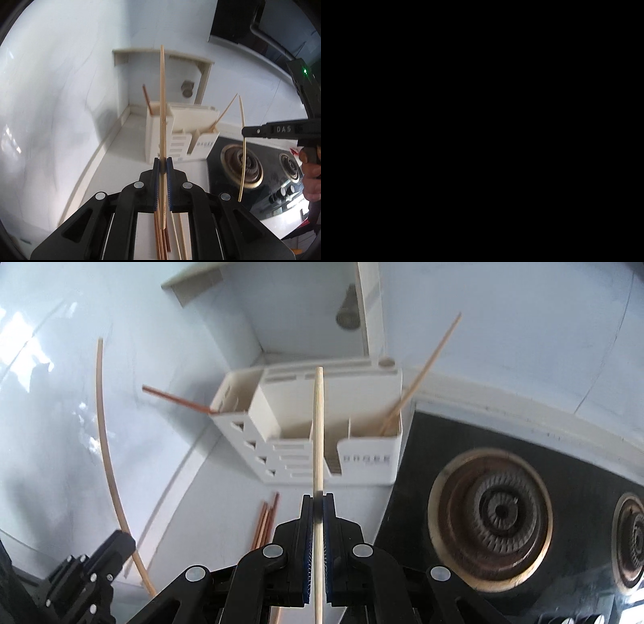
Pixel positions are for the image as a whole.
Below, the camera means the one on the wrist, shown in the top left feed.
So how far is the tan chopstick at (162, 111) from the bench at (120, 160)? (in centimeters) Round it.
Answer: 29 centimeters.
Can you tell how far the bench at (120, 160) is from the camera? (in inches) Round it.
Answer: 14 inches.
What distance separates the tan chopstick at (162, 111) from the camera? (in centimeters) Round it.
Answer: 13 centimeters.
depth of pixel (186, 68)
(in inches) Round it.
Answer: 16 inches.
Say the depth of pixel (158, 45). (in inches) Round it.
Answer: 15 inches.
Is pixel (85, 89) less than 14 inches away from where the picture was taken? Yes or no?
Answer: Yes.
